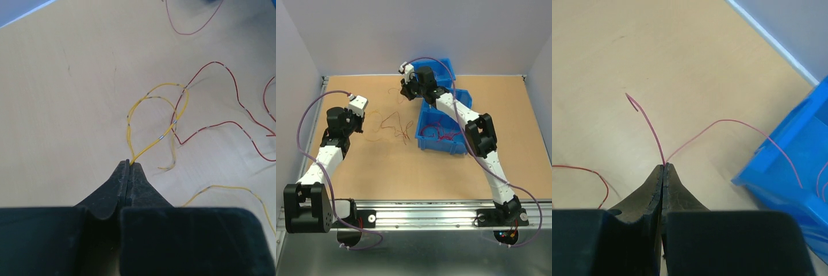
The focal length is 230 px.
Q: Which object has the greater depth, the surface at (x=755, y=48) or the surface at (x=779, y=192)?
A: Of the pair the surface at (x=755, y=48) and the surface at (x=779, y=192), the one farther out is the surface at (x=755, y=48).
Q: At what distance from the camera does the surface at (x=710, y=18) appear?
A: From where the picture was taken, the surface at (x=710, y=18) is about 327 millimeters away.
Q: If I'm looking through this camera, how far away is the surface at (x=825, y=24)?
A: The camera sees the surface at (x=825, y=24) at a depth of 258 millimeters.
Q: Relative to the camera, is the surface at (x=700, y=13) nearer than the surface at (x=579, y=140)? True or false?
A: False
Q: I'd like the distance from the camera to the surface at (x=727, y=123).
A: From the lens, the surface at (x=727, y=123) is about 282 millimeters away.
